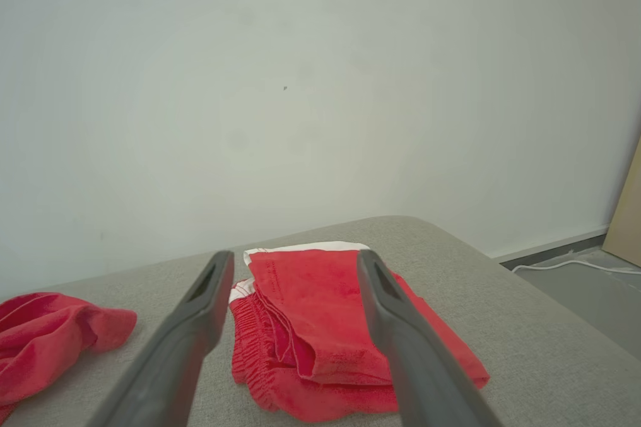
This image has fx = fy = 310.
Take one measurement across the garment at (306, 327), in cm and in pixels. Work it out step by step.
Real span: about 14.0 cm
Opposite edges: (295, 246), (319, 420)
Apparent span = sqrt((319 - 295)^2 + (420 - 246)^2) = 176 px
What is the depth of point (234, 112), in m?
0.518
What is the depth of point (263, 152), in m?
0.555
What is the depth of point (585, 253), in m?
0.909
